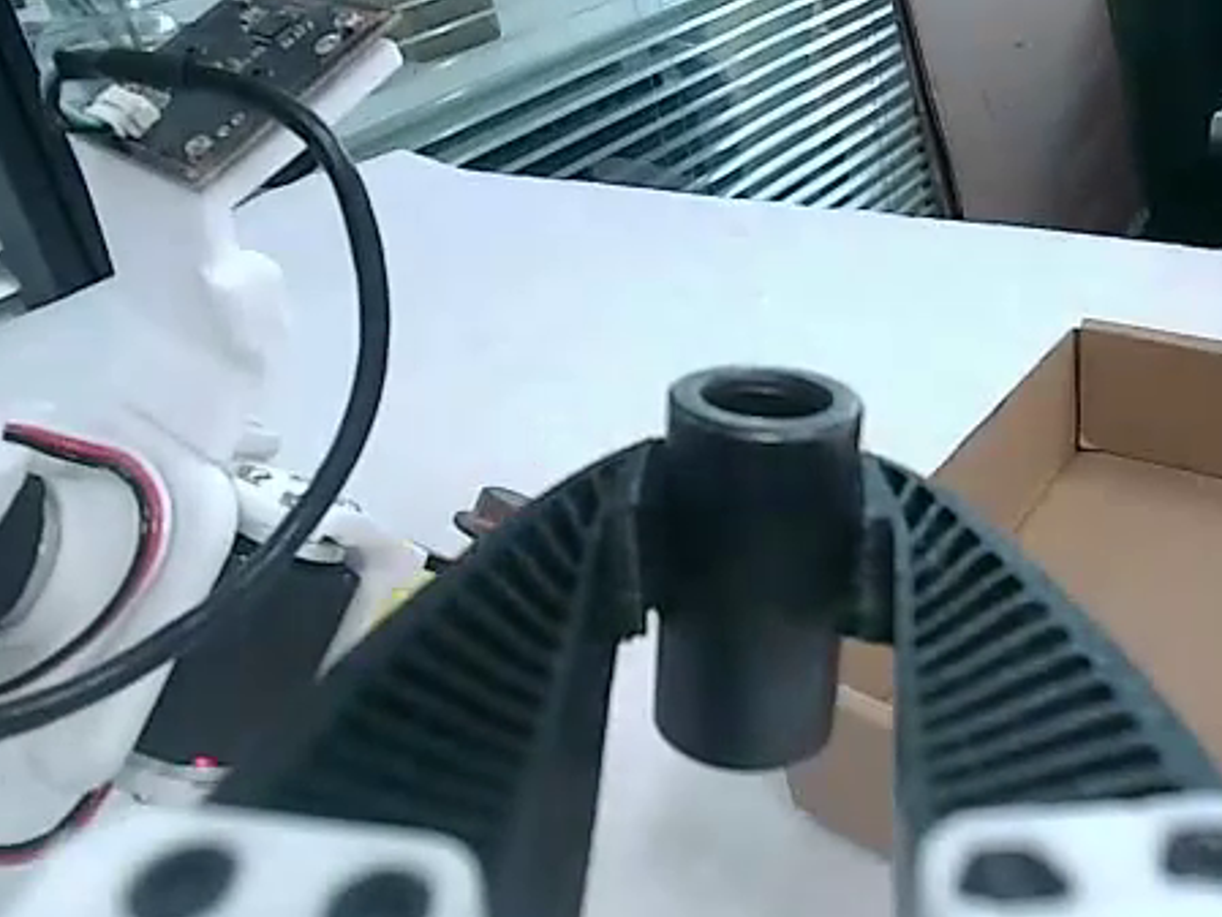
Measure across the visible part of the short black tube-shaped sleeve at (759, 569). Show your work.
Physical size ≈ 2.0 cm
Opposite edges: (660, 566), (859, 574)
Apparent size = sqrt((859 - 660)^2 + (574 - 566)^2) = 199 px
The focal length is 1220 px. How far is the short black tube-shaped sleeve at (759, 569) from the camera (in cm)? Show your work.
Depth = focal length * physical size / apparent size = 1220 * 2.0 / 199 = 12.3 cm
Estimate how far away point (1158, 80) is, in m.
1.408
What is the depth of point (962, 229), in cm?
49.1
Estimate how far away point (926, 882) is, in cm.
7.4
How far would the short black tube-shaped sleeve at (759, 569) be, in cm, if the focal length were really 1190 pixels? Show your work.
Depth = focal length * physical size / apparent size = 1190 * 2.0 / 199 = 12.0 cm
